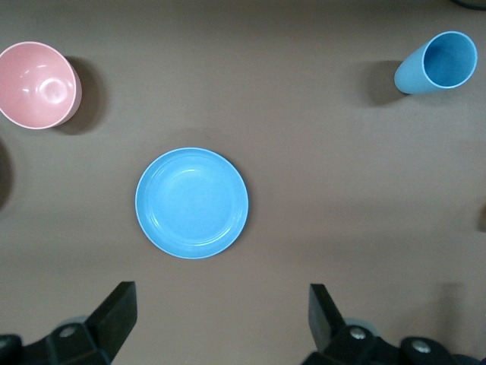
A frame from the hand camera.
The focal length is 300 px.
How far must I translate sideways so my jaws align with the light blue plate @ 191,197 (inches)? Answer in JSON. Positive means right. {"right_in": -3.3}
The light blue plate @ 191,197 is how far from the camera (inches)? Answer in JSON. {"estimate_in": 21.2}
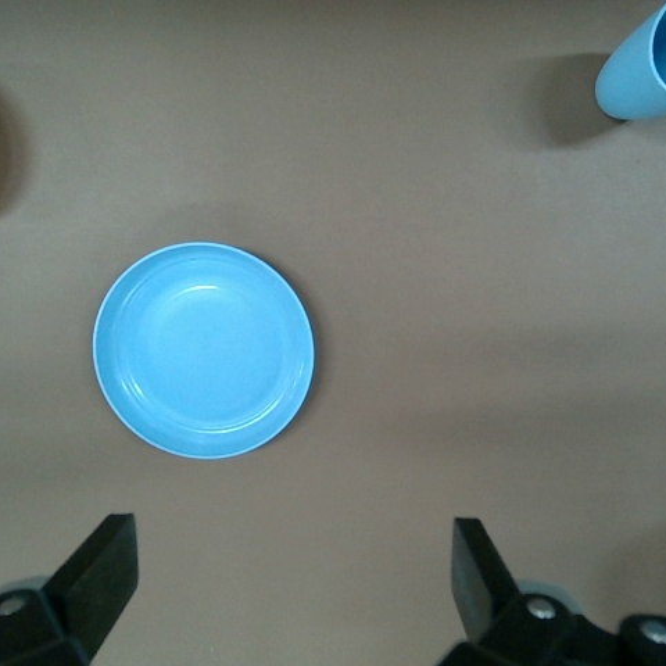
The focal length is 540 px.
How far must I translate sideways so my jaws align with the light blue plate @ 203,339 (inches)? Answer in JSON. Positive means right. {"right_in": -4.3}
The light blue plate @ 203,339 is how far from the camera (inches)? Answer in JSON. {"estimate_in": 19.9}
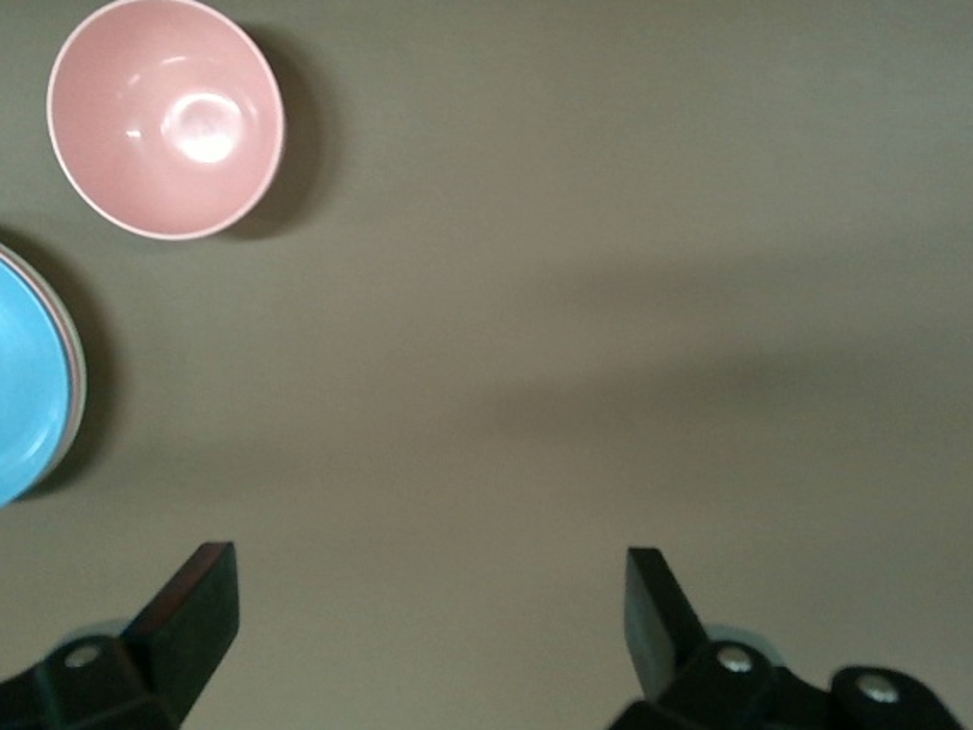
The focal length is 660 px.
How far must I translate sideways so my jaws align with the pink bowl @ 163,93 (inches)? Answer in JSON. Count right as positive. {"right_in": -7.4}
The light blue plate @ 0,366 is how far from the camera (inches)? Answer in JSON. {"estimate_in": 17.5}
